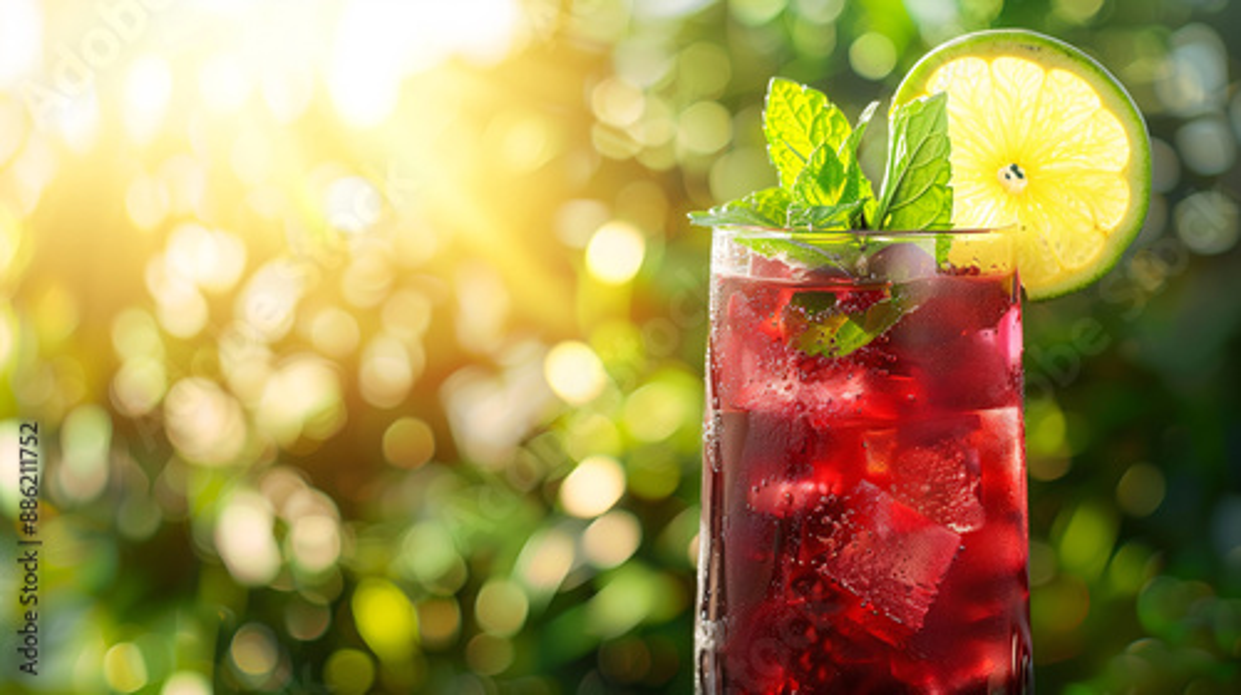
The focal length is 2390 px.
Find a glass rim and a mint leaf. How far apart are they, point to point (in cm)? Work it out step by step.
Glass rim: pixel (857, 232), depth ≈ 50.6 cm
Mint leaf: pixel (917, 167), depth ≈ 51.3 cm
Offset in the image plane ≈ 2.0 cm
Depth offset = 51.3 − 50.6 = 0.7 cm
Distance = √(offset in the image plane² + depth offset²) = √(2.0² + 0.7²) = 2.1 cm
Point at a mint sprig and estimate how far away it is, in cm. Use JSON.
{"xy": [845, 199], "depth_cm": 51.7}
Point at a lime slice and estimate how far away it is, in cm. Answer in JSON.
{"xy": [1041, 152], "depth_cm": 55.1}
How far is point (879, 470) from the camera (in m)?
0.514
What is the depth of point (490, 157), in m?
0.727
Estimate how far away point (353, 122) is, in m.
0.720
